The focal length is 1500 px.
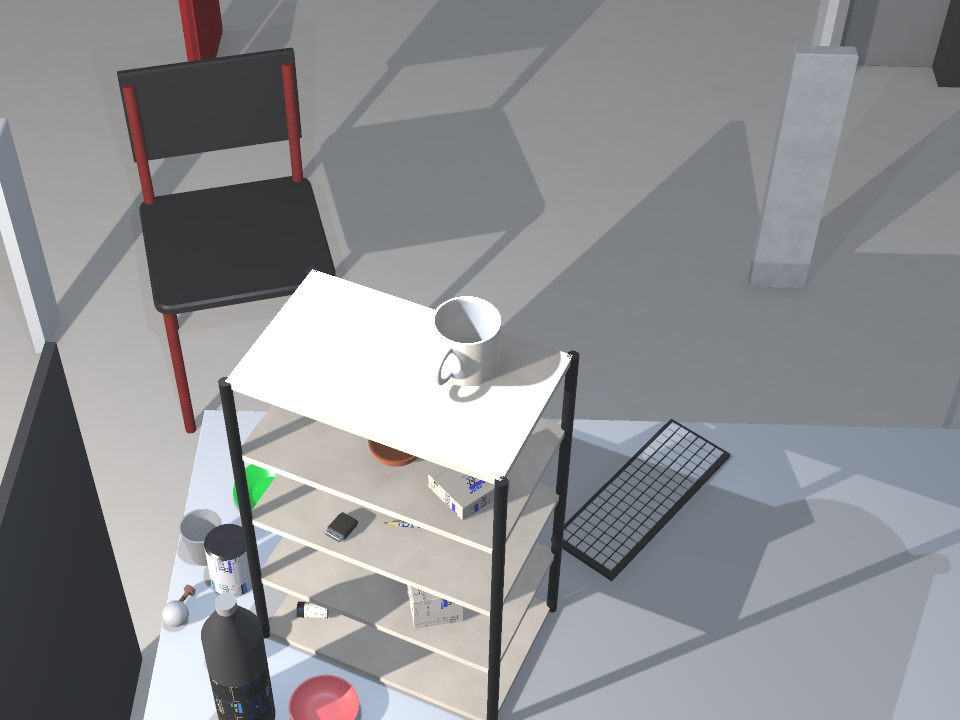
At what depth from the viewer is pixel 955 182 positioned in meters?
4.626

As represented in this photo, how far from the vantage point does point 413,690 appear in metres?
2.358

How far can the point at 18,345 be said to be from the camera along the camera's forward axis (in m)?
4.090

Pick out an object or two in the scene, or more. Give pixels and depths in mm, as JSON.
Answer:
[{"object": "bottle", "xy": [237, 662], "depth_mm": 2149}, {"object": "battery", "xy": [311, 611], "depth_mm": 2431}]

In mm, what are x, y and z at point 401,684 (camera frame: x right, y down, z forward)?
(-124, 512, 2365)

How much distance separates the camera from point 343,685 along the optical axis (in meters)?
2.357

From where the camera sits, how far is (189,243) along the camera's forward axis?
145.73 inches

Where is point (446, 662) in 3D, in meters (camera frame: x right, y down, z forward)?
(-0.053, 0.483, 2.394)

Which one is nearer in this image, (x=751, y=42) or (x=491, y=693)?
(x=491, y=693)

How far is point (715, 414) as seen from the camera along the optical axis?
395.2 cm

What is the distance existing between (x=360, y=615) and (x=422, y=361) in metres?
0.469

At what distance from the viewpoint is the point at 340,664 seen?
94.53 inches

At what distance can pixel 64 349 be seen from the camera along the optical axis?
4082mm

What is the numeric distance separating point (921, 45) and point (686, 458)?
9.232 feet

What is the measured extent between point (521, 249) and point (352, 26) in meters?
1.262

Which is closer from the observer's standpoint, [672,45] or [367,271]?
[367,271]

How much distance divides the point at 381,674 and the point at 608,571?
1.387 feet
